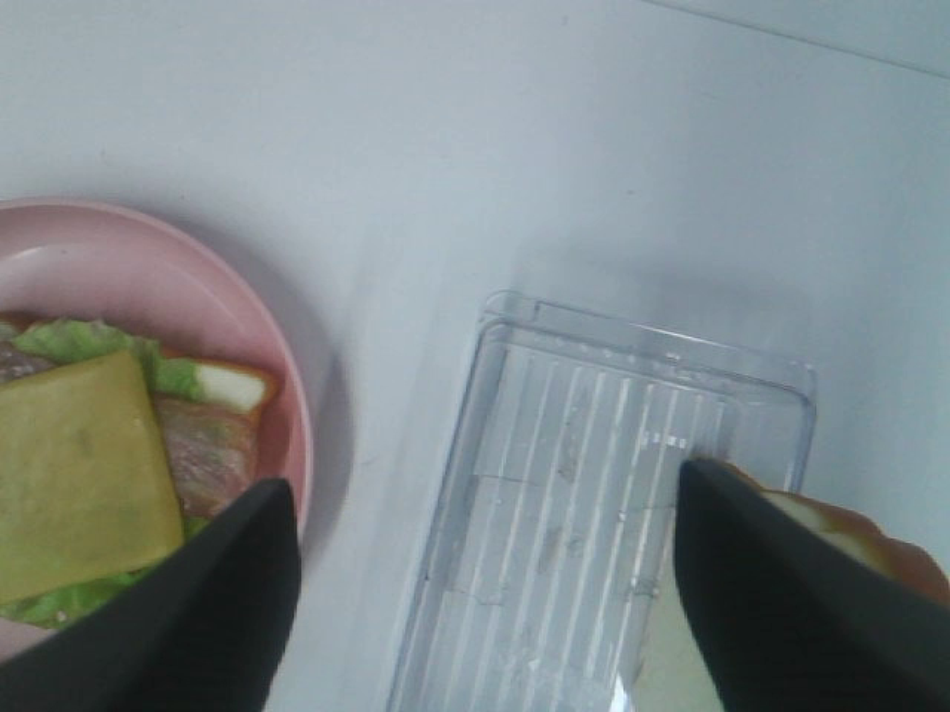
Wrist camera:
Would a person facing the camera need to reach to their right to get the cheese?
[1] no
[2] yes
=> [2]
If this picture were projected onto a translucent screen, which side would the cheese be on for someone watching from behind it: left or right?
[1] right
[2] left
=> [1]
